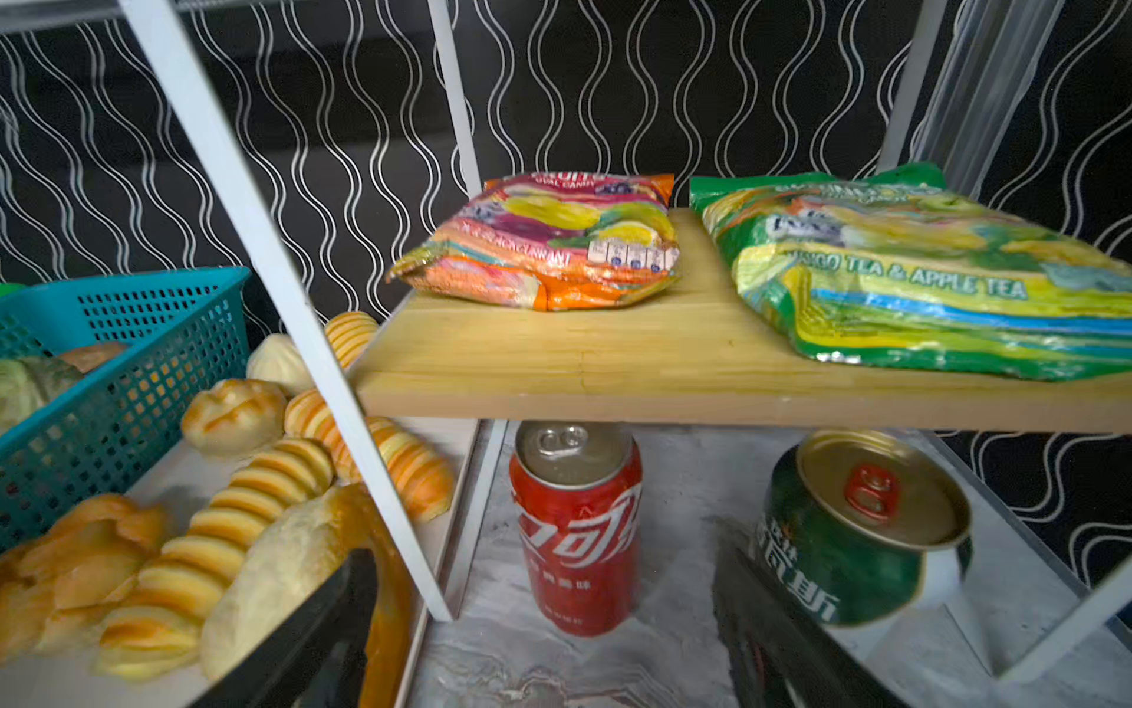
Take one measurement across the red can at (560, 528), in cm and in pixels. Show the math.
Real span ≈ 5.3 cm
Edges: (519, 527), (636, 531)
Span in the image = √((636 - 519)² + (531 - 527)²) = 117 px
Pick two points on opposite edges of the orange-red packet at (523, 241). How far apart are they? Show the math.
Real span ≈ 11.6 cm
Edges: (426, 241), (677, 241)
Span in the image = 677 - 426 = 251 px
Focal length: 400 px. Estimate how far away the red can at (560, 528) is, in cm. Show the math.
Depth = focal length × real span / span in the image = 400 × 5.3 / 117 = 18.1 cm
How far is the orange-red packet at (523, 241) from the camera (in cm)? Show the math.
Depth = focal length × real span / span in the image = 400 × 11.6 / 251 = 18.5 cm
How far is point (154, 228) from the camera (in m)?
0.436
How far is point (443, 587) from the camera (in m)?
0.247
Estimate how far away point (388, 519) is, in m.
0.181
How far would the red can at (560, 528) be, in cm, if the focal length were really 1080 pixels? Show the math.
Depth = focal length × real span / span in the image = 1080 × 5.3 / 117 = 48.9 cm
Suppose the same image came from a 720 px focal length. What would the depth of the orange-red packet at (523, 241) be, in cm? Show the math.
Depth = focal length × real span / span in the image = 720 × 11.6 / 251 = 33.3 cm
